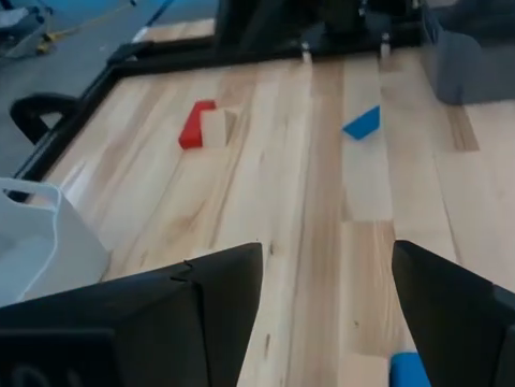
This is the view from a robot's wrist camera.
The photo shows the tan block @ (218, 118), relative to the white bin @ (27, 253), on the right.
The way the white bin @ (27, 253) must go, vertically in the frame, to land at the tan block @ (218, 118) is up.
